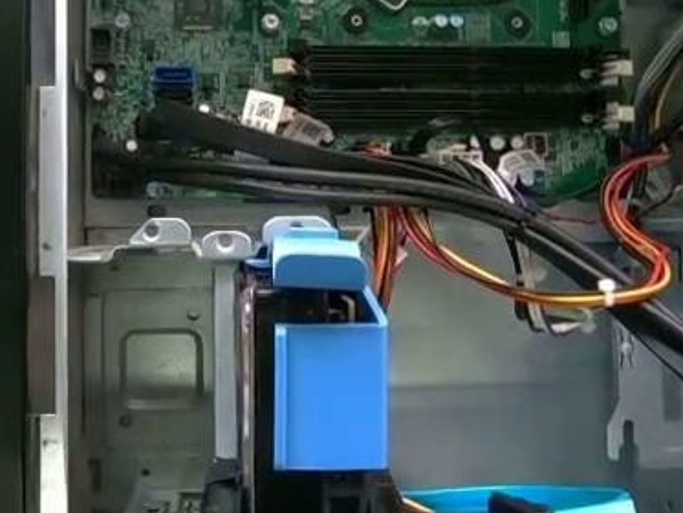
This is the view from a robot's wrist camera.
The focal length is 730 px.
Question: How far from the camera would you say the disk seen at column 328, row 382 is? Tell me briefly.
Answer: 12.5 centimeters.

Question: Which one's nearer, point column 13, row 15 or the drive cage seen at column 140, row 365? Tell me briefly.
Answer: Looks like point column 13, row 15.

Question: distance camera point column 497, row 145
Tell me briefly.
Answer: Estimated at 32.3 centimeters.

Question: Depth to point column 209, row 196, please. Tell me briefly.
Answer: Around 31.8 centimeters.

